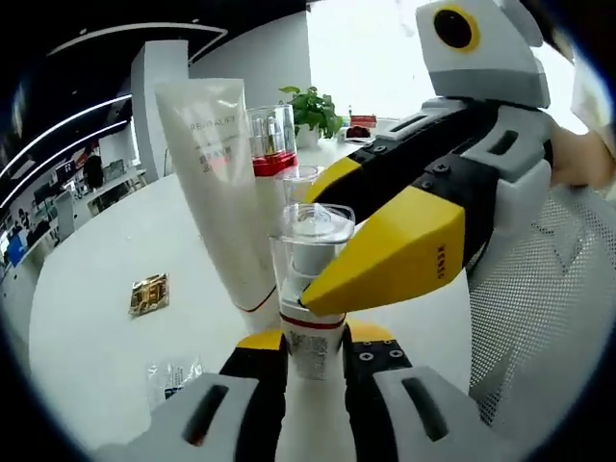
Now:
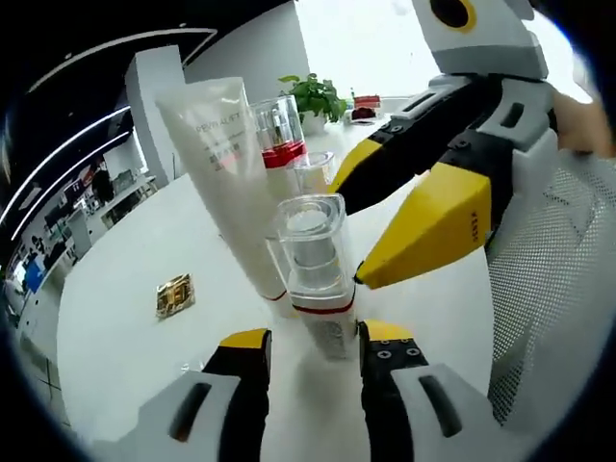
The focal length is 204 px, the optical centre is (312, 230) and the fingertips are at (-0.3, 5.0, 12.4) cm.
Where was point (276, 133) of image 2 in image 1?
[269, 141]
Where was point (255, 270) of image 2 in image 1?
[232, 280]
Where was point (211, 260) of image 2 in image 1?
[190, 263]
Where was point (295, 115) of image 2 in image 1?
[290, 125]
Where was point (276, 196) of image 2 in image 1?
[263, 206]
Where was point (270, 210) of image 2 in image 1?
[255, 219]
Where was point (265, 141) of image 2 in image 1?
[257, 149]
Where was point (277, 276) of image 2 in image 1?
[255, 287]
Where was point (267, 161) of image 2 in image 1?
[256, 168]
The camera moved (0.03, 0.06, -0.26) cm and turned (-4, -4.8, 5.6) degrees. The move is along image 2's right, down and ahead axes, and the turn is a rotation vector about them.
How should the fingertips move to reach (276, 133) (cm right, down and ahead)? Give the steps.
Match in image 1: (269, 141)
Lens distortion: small
Without the rotation = (269, 141) rotated by (4, 4.8, -5.6) degrees = (276, 129)
Parallax in y = 129 - 133 = -4 px, too small to triangulate
Estimated depth ≈ 13.0 cm
Right of the camera ≈ -2.5 cm
Down from the camera ≈ -6.8 cm
From the fingertips = (right, down, depth) - fingertips = (-2.5, -6.8, 13.0) - (-0.3, 5.0, 12.4) = (-2.2, -11.8, 0.6) cm
Between the fingers? no
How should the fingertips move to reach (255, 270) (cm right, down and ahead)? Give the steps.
Match in image 1: (232, 280)
Lens distortion: small
Without the rotation = (232, 280) rotated by (4, 4.8, -5.6) degrees = (256, 270)
Parallax in x = 256 - 255 = 1 px, too small to triangulate
Estimated depth ≈ 13.5 cm
Right of the camera ≈ -3.9 cm
Down from the camera ≈ 2.8 cm
From the fingertips = (right, down, depth) - fingertips = (-3.9, 2.8, 13.5) - (-0.3, 5.0, 12.4) = (-3.6, -2.2, 1.1) cm
Between the fingers? no
